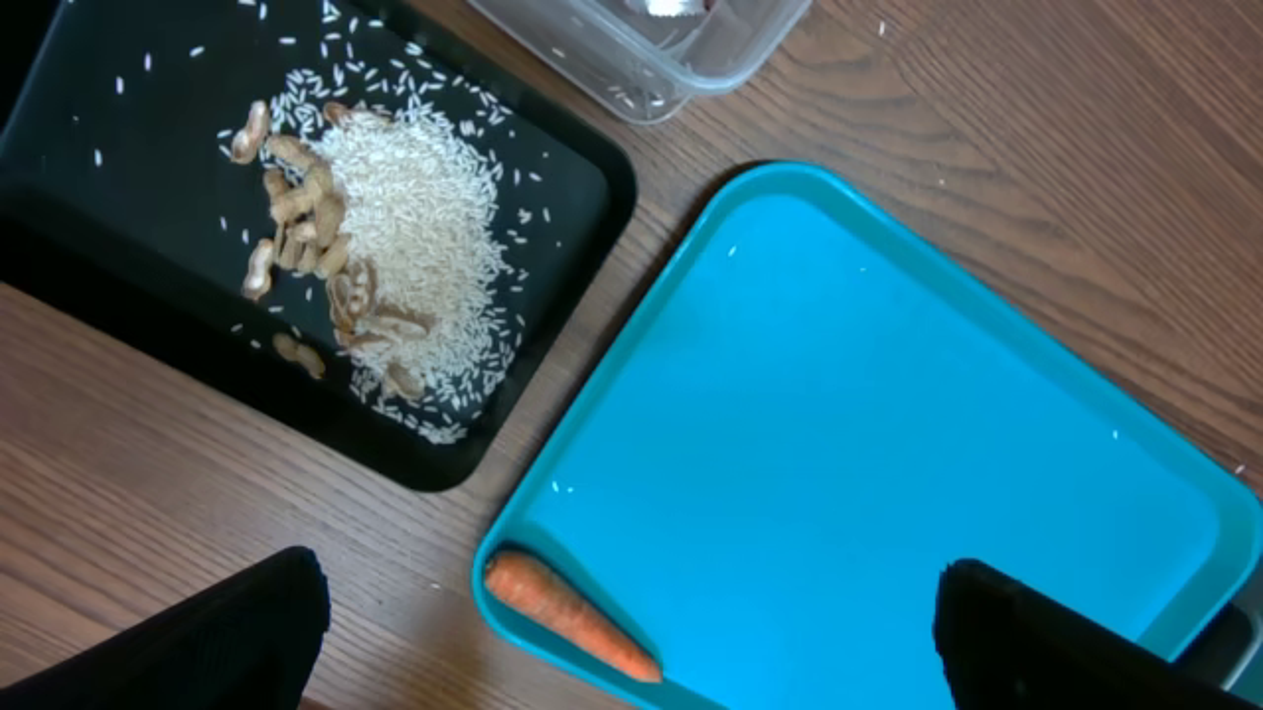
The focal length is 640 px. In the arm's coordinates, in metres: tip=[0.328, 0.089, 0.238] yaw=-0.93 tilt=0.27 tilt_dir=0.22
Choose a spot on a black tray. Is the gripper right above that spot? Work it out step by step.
Black tray: at (121, 253)
Going straight down, the gripper lands at: (579, 321)
Gap right in the picture ≈ -0.218 m
Gap up in the picture ≈ 0.035 m
Picture right, in the arm's axes = (cos(yaw), sin(yaw)) = (cos(-0.93), sin(-0.93)) = (0.598, -0.802)
Picture up, in the arm's axes = (-sin(yaw), cos(yaw)) = (0.802, 0.598)
Move = gap right * picture right + gap up * picture up = -0.218 * (0.598, -0.802) + 0.035 * (0.802, 0.598) = (-0.102, 0.196) m
Target = tip + move = (0.328, 0.089) + (-0.102, 0.196) = (0.226, 0.285) m
Length of the move = sqrt((-0.102)^2 + 0.196^2) = 0.221 m
Lined up (within 0.02 m)? 0.221 >= 0.02, so no
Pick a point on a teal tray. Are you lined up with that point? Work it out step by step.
Teal tray: at (835, 430)
Going straight down, the gripper lands at: (579, 321)
Gap right in the picture ≈ 0.141 m
Gap up in the picture ≈ -0.063 m
Picture right, in the arm's axes = (cos(yaw), sin(yaw)) = (cos(-0.93), sin(-0.93)) = (0.598, -0.802)
Picture up, in the arm's axes = (-sin(yaw), cos(yaw)) = (0.802, 0.598)
Move = gap right * picture right + gap up * picture up = 0.141 * (0.598, -0.802) + (-0.063) * (0.802, 0.598) = (0.034, -0.151) m
Target = tip + move = (0.328, 0.089) + (0.034, -0.151) = (0.362, -0.062) m
Length of the move = sqrt(0.034^2 + (-0.151)^2) = 0.155 m
Lined up (within 0.02 m)? 0.155 >= 0.02, so no
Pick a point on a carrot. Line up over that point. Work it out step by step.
Carrot: at (527, 588)
Going straight down, the gripper lands at: (579, 321)
Gap right in the picture ≈ -0.030 m
Gap up in the picture ≈ -0.140 m
Picture right, in the arm's axes = (cos(yaw), sin(yaw)) = (cos(-0.93), sin(-0.93)) = (0.598, -0.802)
Picture up, in the arm's axes = (-sin(yaw), cos(yaw)) = (0.802, 0.598)
Move = gap right * picture right + gap up * picture up = -0.030 * (0.598, -0.802) + (-0.140) * (0.802, 0.598) = (-0.130, -0.060) m
Target = tip + move = (0.328, 0.089) + (-0.130, -0.060) = (0.198, 0.029) m
Length of the move = sqrt((-0.130)^2 + (-0.060)^2) = 0.143 m
Lined up before the move (within 0.02 m)? 0.143 >= 0.02, so no
